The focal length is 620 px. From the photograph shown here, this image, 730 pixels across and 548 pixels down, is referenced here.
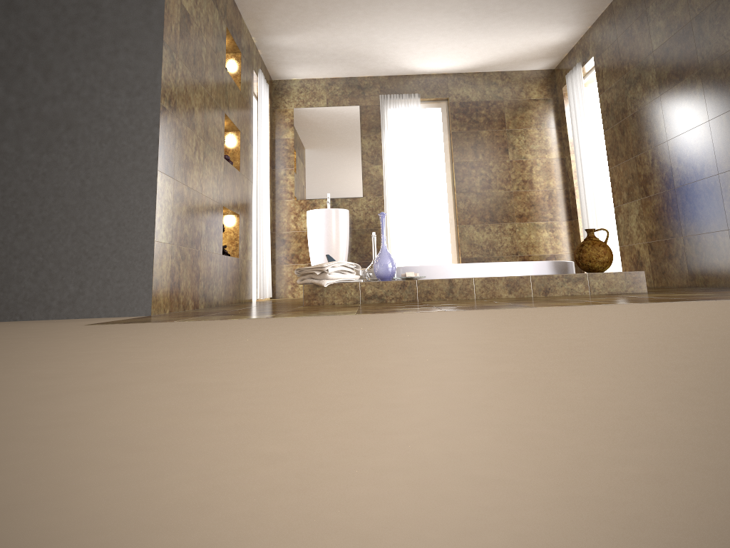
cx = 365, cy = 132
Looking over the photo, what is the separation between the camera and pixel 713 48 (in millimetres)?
3979

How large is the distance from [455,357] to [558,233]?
20.8ft

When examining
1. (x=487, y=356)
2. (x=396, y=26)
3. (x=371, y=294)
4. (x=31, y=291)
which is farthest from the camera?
(x=396, y=26)

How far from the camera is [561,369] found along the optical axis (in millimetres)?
715

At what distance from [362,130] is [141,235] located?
13.9 feet

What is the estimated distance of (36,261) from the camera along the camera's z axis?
9.98 feet

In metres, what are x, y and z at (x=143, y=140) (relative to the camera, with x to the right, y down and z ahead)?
(-1.14, 0.05, 3.18)

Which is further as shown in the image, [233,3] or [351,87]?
[351,87]

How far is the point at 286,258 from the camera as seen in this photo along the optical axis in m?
6.79

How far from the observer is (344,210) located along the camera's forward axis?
21.5ft

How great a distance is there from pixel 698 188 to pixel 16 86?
4.30 metres

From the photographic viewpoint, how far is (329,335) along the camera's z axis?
135 cm

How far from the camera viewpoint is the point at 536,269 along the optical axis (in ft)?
12.6

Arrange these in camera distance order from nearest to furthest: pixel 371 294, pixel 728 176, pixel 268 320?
pixel 268 320
pixel 371 294
pixel 728 176

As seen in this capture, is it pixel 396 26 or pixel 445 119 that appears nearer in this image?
pixel 396 26

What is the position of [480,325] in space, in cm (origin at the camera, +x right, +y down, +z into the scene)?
(28, 46, 147)

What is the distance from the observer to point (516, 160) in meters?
7.03

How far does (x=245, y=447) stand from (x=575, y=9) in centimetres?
581

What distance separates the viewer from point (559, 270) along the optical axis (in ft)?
13.1

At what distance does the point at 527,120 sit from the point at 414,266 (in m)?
3.81

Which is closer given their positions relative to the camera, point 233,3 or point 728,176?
point 728,176

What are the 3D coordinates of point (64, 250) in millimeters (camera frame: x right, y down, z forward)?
(-1488, 584, 3052)

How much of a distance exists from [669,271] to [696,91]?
1.42 meters
